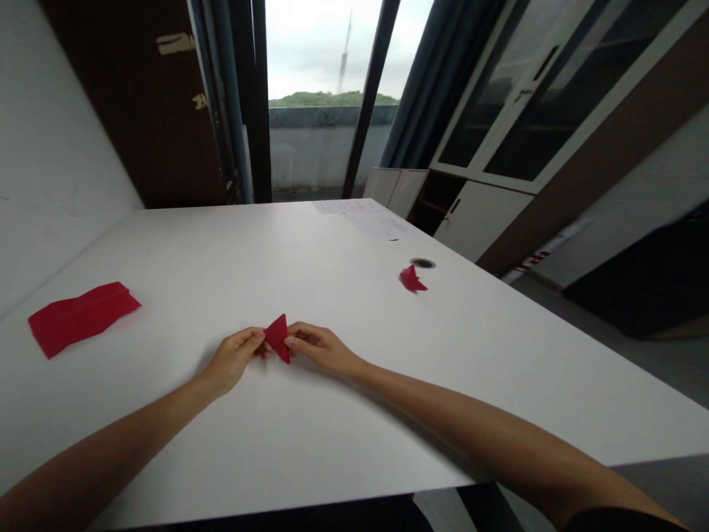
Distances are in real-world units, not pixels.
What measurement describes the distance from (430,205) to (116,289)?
2127 mm

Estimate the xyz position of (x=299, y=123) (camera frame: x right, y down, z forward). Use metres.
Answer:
(-0.436, -1.543, 1.830)

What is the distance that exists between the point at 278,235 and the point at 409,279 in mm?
489

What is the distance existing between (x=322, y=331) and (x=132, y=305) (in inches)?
17.14

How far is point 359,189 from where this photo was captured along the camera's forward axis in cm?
232.9

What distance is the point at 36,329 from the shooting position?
29.2 centimetres

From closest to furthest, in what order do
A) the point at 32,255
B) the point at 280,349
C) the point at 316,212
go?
the point at 280,349, the point at 32,255, the point at 316,212

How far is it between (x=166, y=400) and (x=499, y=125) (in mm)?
2057

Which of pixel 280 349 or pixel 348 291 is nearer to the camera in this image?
pixel 280 349

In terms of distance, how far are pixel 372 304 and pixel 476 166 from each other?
1587mm

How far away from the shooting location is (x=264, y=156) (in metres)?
1.724

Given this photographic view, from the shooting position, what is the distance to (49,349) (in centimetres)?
28.0

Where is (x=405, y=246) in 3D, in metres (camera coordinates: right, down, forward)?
(0.148, -0.082, 0.837)

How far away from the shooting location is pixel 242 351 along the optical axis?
315mm

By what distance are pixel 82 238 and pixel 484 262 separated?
208.1 centimetres

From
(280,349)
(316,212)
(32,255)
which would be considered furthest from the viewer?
(316,212)

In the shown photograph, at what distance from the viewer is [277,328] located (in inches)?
13.19

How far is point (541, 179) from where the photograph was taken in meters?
1.481

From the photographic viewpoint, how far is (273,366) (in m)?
0.374

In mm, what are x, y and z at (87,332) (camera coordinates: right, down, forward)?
(-533, 186, 325)

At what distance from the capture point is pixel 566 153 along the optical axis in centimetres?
139.9

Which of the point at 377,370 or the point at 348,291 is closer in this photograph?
the point at 377,370
